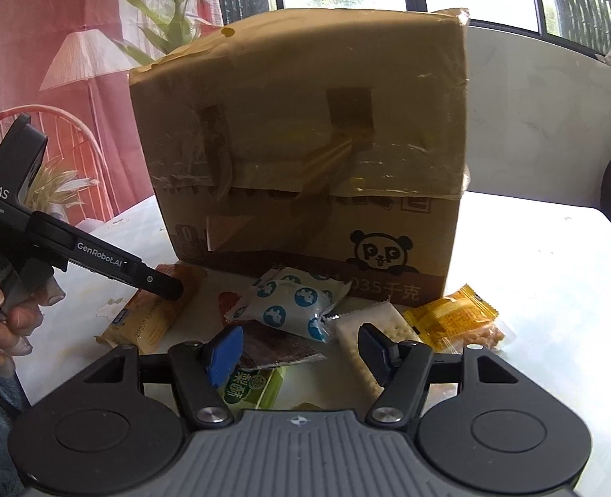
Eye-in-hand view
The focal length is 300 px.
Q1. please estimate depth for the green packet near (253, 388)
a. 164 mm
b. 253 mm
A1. a

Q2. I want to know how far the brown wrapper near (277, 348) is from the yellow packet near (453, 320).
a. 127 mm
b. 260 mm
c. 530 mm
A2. a

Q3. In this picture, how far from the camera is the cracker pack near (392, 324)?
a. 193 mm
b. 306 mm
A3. a

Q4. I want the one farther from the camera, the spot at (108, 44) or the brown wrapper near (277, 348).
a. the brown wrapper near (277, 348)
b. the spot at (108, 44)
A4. b

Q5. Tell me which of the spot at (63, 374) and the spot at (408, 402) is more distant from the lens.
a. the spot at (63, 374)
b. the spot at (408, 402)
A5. a

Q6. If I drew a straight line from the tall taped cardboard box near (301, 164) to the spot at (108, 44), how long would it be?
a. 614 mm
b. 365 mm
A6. a

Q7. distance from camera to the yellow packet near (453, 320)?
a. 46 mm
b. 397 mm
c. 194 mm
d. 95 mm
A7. c

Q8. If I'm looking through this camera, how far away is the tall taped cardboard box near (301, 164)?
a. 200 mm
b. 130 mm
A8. a

